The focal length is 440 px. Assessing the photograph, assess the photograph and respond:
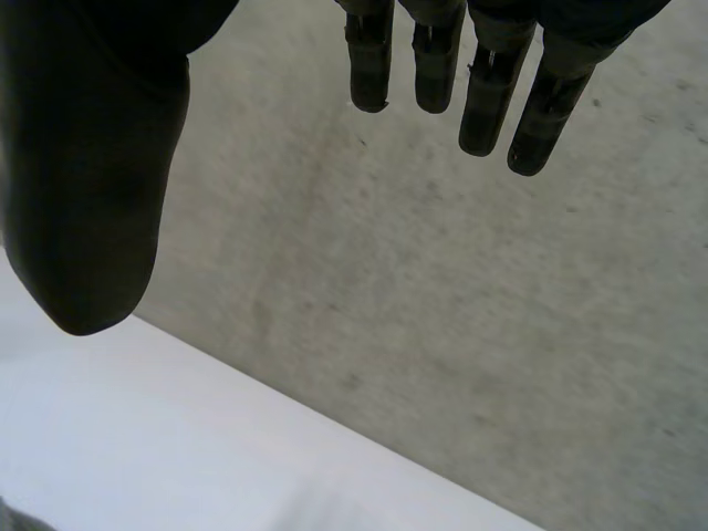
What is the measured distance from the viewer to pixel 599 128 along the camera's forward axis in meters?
0.609

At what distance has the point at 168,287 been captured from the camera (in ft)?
2.491

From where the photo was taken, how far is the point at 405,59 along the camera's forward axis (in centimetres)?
66.2

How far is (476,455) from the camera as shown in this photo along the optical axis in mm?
658

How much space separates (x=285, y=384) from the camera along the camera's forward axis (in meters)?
0.719

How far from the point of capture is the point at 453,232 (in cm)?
65.5

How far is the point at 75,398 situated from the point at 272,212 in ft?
1.230

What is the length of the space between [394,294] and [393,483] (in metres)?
0.267

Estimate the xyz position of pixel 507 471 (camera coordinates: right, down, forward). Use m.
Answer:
(0.236, 0.315, 0.649)

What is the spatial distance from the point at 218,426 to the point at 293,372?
6.36 inches

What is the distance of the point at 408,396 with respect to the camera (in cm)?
67.7

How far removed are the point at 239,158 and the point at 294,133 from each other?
103 mm

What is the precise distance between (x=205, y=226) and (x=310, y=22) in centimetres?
37.3

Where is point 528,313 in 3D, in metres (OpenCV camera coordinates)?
(0.261, 0.076, 0.636)

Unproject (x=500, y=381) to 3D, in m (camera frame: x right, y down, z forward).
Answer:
(0.224, 0.178, 0.647)

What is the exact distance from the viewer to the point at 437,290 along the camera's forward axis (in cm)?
66.2

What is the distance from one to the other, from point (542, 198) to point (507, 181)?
0.055 meters

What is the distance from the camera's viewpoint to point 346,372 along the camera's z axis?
0.696 m
